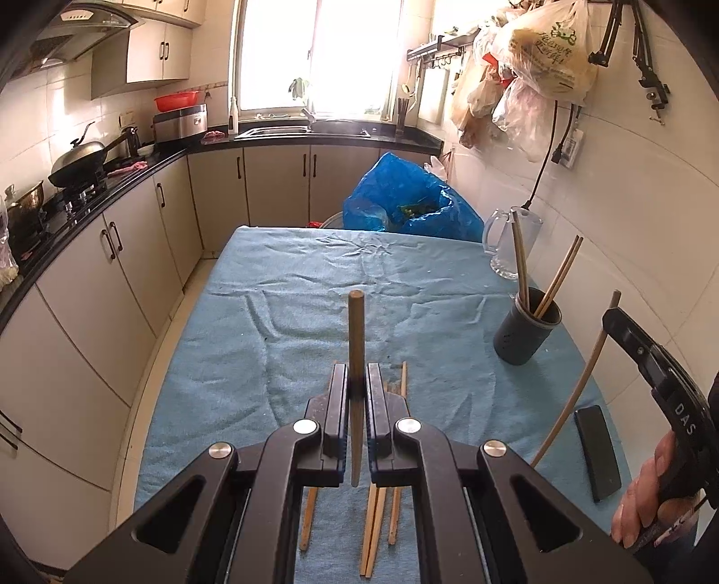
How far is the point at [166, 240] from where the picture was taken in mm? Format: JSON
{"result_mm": 1142}
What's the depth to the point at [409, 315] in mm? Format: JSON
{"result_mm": 439}
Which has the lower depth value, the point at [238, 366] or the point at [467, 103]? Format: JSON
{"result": "point at [238, 366]"}
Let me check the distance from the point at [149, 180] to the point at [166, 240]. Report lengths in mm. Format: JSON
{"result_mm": 340}
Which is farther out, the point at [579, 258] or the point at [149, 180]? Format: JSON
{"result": "point at [149, 180]"}
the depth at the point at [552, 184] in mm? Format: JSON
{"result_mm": 577}
